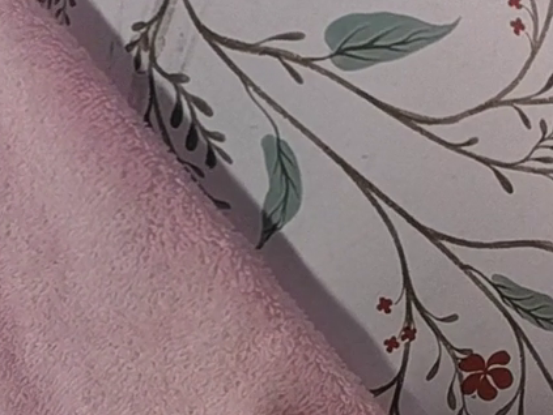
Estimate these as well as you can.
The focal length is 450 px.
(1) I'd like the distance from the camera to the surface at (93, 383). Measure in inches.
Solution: The depth is 4.7 inches.
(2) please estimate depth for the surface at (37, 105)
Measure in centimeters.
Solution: I'd estimate 11.0 centimeters.
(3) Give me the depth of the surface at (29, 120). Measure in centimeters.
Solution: It's roughly 11.2 centimeters from the lens.
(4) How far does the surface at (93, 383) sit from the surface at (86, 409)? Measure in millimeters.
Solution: They're about 11 millimeters apart.
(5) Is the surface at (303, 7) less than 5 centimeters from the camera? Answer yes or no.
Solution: no
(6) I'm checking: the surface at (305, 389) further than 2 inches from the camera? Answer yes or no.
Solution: yes
